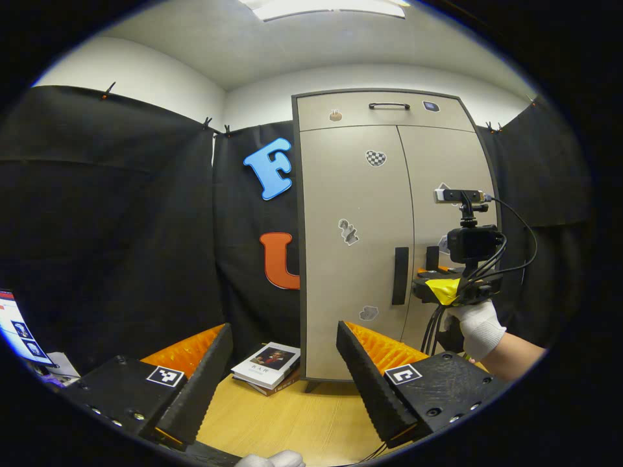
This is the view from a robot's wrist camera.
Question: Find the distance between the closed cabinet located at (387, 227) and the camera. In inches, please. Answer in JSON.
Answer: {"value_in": 17.0}

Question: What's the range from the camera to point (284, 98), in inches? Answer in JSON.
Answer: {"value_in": 48.5}

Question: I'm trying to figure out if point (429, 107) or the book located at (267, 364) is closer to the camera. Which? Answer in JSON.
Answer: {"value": "point (429, 107)"}

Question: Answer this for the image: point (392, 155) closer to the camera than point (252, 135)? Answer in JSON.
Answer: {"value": true}

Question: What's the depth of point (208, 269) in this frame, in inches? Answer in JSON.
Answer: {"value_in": 34.4}

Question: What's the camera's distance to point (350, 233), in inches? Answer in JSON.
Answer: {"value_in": 17.5}

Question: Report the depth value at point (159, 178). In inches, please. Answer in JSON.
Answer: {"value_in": 25.9}

